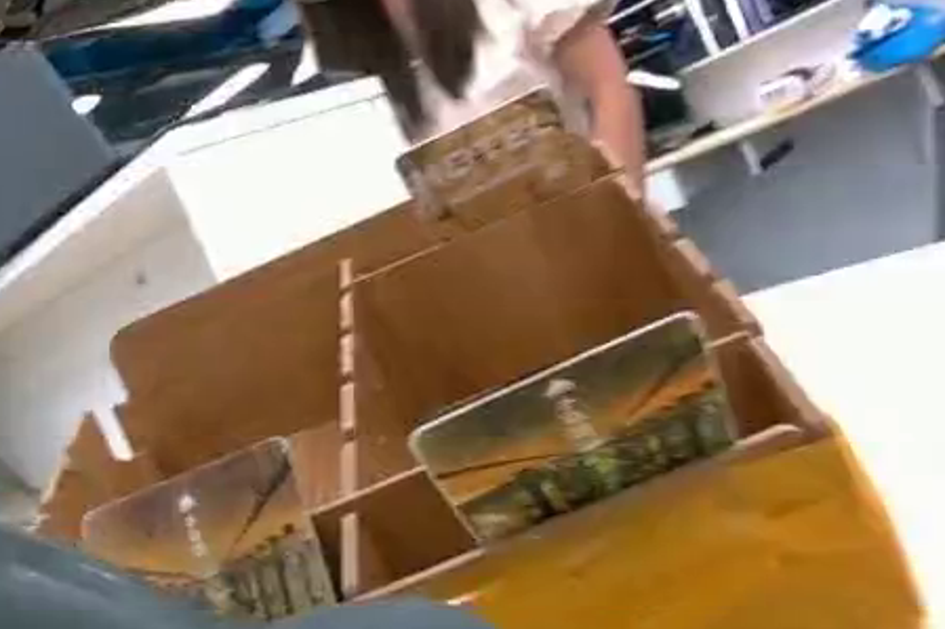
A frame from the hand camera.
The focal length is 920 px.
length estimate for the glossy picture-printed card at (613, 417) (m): 0.053
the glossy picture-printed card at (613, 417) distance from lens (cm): 16.2
